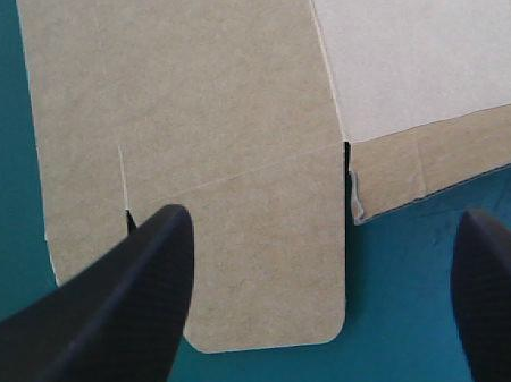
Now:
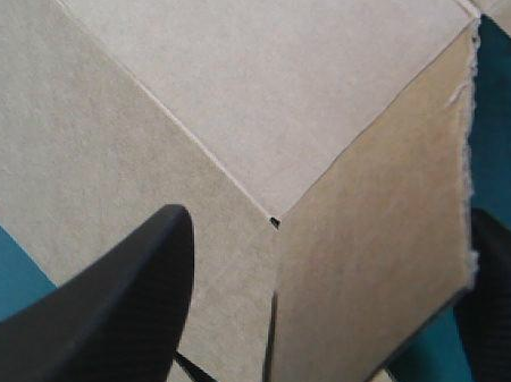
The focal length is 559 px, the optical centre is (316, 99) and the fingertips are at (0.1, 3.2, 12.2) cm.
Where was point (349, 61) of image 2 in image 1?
[456, 81]
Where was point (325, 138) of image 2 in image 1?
[414, 113]
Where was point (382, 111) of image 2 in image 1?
[457, 116]
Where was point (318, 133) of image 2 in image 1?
[411, 108]
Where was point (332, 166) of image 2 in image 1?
[407, 131]
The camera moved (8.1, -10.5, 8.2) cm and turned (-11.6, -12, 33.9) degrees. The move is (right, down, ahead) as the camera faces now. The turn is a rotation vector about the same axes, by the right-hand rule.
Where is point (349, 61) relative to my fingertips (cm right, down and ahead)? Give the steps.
Same point in image 1: (456, 81)
Lens distortion: small
Corrected for the turn = (456, 81) rotated by (11.6, 12, -33.9) degrees = (517, -156)
Shift in y = -156 − 61 = -217 px
Pixels from centre = -156 − 99 = -255 px
Depth = (focal length × move down − pixels from centre × move ahead) ÷ shift = (559 × (-10.5) − (-255) × 8.2) ÷ (-217) = (-5869.5 − (-2091)) ÷ (-217) = -3778.5 ÷ (-217) = 17.4 cm
Right of the camera = (x − centre x) × depth ÷ focal length = (349 − 316) × 17.4 ÷ 559 = 1.0 cm
Down from the camera = (y − centre y) × depth ÷ focal length = (61 − 99) × 17.4 ÷ 559 = -1.2 cm
Offset = (right, down, depth) − fingertips = (1.0, -1.2, 17.4) − (0.1, 3.2, 12.2) = (0.9, -4.4, 5.2) cm
Would closing now pinch that exact spot? no
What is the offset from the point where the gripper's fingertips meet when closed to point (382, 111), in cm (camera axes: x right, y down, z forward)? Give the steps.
Same point in image 1: (457, 116)
Lens distortion: small
Corrected for the turn = (457, 116) rotated by (11.6, 12, -33.9) degrees = (539, -123)
Shift in y = -123 − 111 = -234 px
Pixels from centre = -123 − 99 = -222 px
Depth = (focal length × move down − pixels from centre × move ahead) ÷ shift = (559 × (-10.5) − (-222) × 8.2) ÷ (-234) = (-5869.5 − (-1820.4)) ÷ (-234) = -4049.1 ÷ (-234) = 17.3 cm
Right of the camera = (x − centre x) × depth ÷ focal length = (382 − 316) × 17.3 ÷ 559 = 2.0 cm
Down from the camera = (y − centre y) × depth ÷ focal length = (111 − 99) × 17.3 ÷ 559 = 0.4 cm
Offset = (right, down, depth) − fingertips = (2.0, 0.4, 17.3) − (0.1, 3.2, 12.2) = (1.9, -2.8, 5.1) cm
Would closing now pinch that exact spot? no
